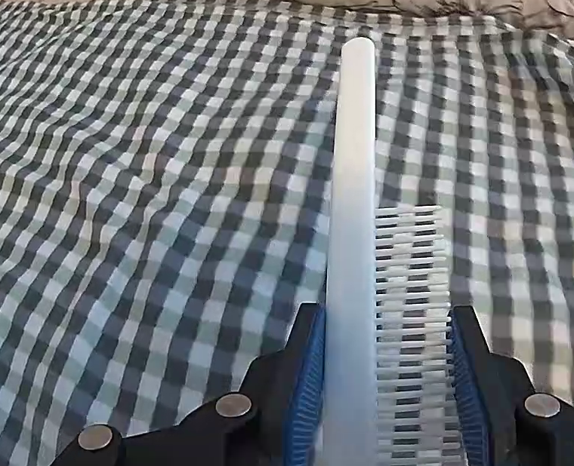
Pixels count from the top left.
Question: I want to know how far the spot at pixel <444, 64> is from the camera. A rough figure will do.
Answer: 29 centimeters

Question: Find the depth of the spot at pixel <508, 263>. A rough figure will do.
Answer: 20 centimeters

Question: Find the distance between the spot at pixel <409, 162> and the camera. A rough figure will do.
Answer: 24 centimeters

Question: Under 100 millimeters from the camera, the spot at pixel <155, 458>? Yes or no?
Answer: yes

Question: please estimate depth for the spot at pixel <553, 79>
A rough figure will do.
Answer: 26 centimeters

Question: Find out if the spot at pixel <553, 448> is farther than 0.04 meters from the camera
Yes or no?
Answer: yes

